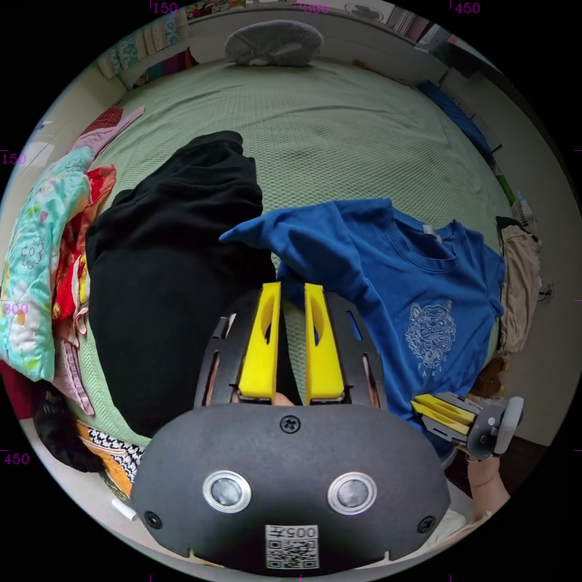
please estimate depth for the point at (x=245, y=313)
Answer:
0.095m
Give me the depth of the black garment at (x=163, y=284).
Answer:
0.131m
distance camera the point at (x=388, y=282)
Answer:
0.213m
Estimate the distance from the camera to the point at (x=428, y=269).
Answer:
0.222m
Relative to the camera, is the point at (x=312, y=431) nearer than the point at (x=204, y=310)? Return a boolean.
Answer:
True
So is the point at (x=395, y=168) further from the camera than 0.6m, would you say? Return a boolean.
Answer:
False
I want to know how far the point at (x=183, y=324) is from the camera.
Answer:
0.135m
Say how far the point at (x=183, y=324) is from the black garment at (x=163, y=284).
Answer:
0.043m
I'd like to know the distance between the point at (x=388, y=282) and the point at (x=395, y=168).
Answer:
0.230m
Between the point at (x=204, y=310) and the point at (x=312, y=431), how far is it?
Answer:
0.135m
